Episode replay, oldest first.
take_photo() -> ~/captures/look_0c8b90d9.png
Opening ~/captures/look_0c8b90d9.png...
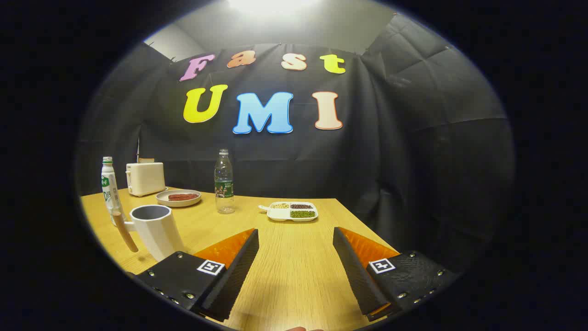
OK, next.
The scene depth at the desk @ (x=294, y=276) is 17.0 centimetres.
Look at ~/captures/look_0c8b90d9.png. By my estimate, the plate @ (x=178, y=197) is 44.9 centimetres from the camera.
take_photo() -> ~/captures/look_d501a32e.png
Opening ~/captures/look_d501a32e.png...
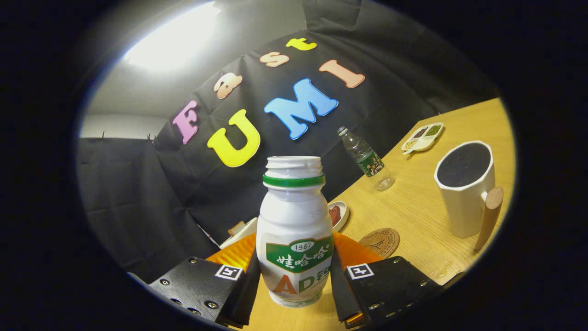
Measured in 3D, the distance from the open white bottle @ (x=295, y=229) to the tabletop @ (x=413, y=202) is 27.1 centimetres.
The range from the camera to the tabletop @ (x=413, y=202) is 22.6 centimetres.
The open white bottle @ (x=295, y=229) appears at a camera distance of 8.4 centimetres.
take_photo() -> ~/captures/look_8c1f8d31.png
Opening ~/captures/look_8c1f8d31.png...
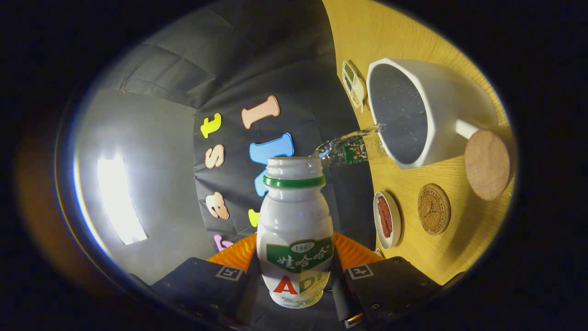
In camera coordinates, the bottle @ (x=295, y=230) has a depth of 8.3 centimetres.
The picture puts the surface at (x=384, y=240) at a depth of 32.5 centimetres.
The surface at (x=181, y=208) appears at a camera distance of 100.3 centimetres.
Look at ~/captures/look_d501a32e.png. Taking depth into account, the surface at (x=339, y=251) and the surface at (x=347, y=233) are 23.1 centimetres apart.
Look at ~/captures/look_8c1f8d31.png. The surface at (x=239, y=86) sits 92.9 centimetres from the camera.
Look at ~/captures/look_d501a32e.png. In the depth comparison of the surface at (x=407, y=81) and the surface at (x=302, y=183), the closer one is the surface at (x=302, y=183).
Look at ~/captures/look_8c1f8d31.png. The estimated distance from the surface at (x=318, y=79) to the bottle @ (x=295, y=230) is 94.8 centimetres.
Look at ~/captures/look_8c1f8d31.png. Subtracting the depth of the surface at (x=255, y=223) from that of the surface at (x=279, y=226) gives -75.3 centimetres.
